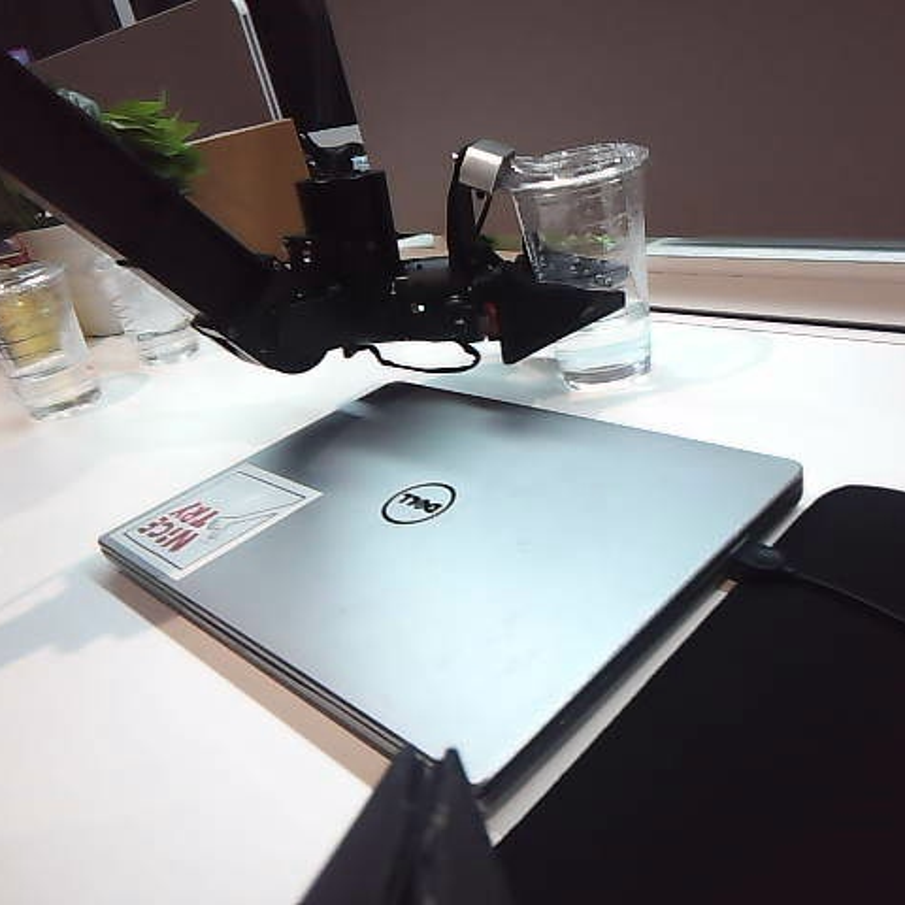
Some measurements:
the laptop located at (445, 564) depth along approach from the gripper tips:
25.1 centimetres
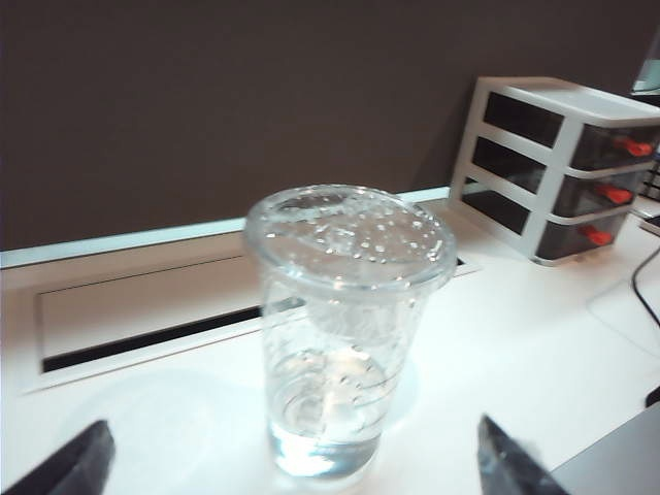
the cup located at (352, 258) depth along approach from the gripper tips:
10.4 centimetres
